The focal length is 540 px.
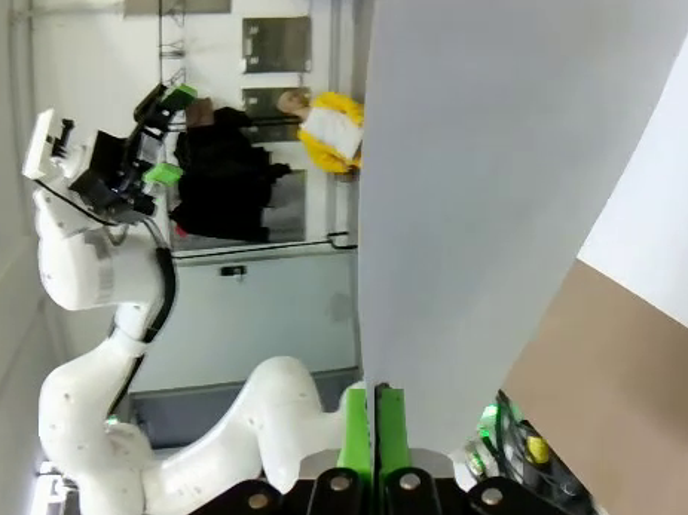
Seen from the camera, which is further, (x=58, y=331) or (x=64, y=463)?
(x=58, y=331)

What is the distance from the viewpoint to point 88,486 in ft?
2.392

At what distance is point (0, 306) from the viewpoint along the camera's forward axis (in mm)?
3126

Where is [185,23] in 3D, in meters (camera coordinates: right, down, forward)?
(-1.269, -1.844, 3.824)

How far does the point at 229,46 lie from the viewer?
13.036ft

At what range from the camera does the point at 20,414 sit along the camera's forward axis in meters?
3.197

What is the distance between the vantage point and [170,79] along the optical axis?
3967mm

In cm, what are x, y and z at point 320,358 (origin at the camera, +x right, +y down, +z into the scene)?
(-23.8, 99.1, 519.9)

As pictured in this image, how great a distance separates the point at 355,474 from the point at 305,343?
507.6 cm

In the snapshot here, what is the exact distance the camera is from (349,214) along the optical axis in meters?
4.688

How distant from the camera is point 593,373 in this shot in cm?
41.3

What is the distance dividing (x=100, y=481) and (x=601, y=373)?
729 mm

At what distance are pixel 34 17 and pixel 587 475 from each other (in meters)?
4.604

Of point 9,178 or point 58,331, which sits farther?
point 58,331

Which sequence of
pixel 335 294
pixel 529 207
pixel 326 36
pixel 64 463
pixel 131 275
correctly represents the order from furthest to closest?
pixel 335 294, pixel 326 36, pixel 64 463, pixel 131 275, pixel 529 207

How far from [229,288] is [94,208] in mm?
4288

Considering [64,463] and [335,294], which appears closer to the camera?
[64,463]

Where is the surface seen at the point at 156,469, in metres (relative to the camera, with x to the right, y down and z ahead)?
(-0.314, 0.350, 0.805)

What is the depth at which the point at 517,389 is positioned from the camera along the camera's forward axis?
535 mm

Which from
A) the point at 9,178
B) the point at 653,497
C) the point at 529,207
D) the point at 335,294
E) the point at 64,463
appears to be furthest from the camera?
the point at 335,294

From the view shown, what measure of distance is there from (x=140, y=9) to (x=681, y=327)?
4.344m

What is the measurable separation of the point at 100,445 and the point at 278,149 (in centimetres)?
377.9

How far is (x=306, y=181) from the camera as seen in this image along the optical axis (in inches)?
176.52
